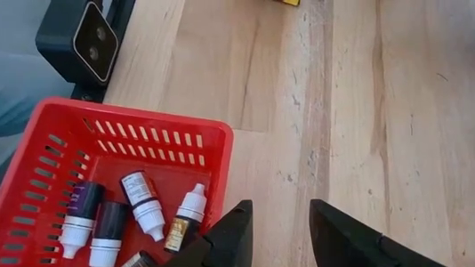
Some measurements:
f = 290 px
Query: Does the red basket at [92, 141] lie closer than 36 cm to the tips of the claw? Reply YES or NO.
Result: YES
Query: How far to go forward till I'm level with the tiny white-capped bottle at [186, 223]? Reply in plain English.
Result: In the gripper's forward direction, the gap from the tips to the tiny white-capped bottle at [186, 223] measures 6.1 cm.
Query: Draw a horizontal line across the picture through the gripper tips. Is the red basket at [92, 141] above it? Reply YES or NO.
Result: YES.
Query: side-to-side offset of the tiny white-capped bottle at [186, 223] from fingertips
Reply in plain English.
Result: Seen from the wrist camera, the tiny white-capped bottle at [186, 223] is offset from the fingertips by 5.3 cm left.
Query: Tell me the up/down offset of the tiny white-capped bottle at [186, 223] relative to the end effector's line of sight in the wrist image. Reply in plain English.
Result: In the tool frame, the up-or-down offset from the tool line to the tiny white-capped bottle at [186, 223] is 4.4 cm down.
